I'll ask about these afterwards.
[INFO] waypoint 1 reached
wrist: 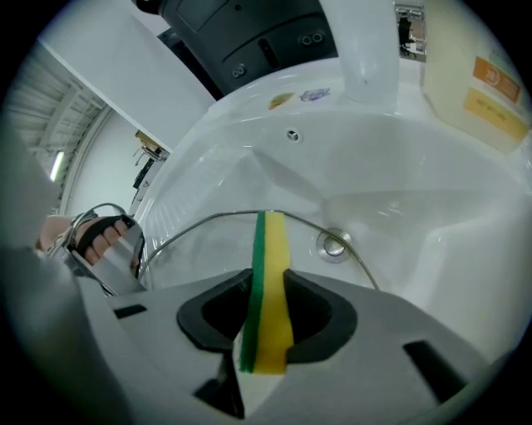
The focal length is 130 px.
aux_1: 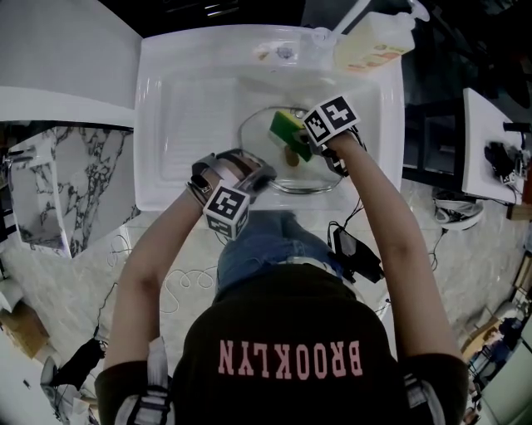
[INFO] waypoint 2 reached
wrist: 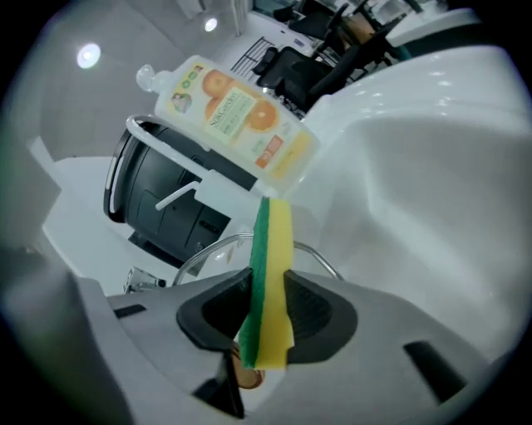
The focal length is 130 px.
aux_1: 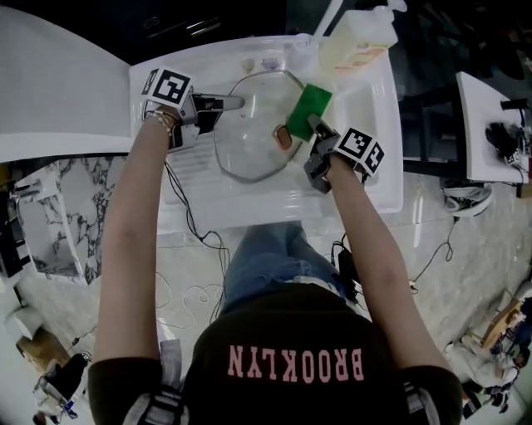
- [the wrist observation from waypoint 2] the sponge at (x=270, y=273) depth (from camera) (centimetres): 9.2
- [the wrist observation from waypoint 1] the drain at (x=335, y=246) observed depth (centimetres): 18.5
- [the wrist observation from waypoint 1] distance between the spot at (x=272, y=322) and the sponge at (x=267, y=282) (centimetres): 3.2
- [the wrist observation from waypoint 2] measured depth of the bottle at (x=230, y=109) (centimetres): 11.7
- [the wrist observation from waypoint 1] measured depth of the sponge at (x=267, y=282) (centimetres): 9.7
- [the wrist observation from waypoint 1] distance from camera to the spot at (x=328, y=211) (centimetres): 19.9
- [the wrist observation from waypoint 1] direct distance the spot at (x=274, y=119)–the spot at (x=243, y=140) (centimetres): 9.5
